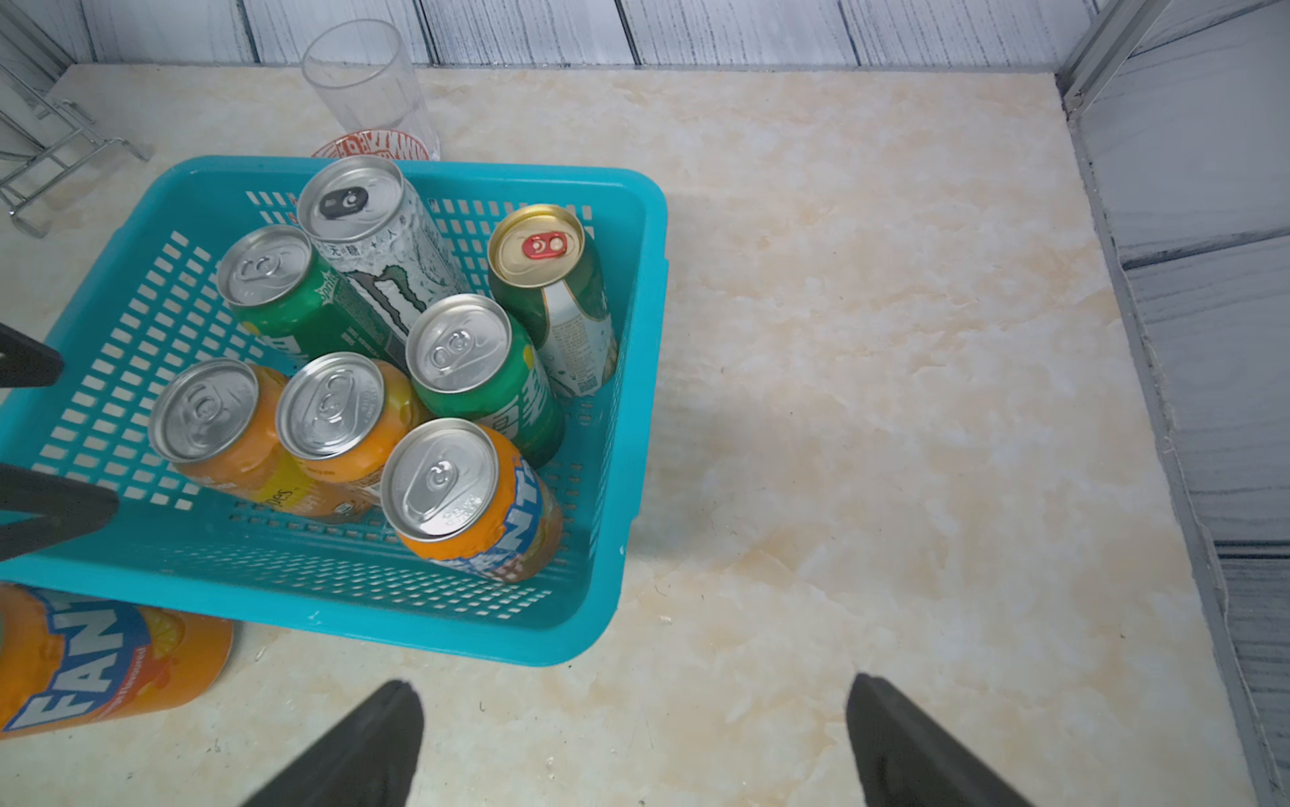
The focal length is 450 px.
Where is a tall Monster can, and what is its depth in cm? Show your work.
Location: (365, 216)
Endpoints: (339, 271), (425, 208)
Size in pixels = √((425 − 339)² + (271 − 208)²) = 107 px
Actual size ≈ 5.1 cm
Depth = focal length × actual size / size in pixels = 450 × 5.1 / 107 = 21.4 cm
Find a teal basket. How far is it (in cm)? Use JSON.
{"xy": [257, 584], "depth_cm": 21.4}
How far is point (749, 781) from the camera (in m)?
0.249
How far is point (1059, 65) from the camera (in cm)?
42.5
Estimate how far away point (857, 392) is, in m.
0.321
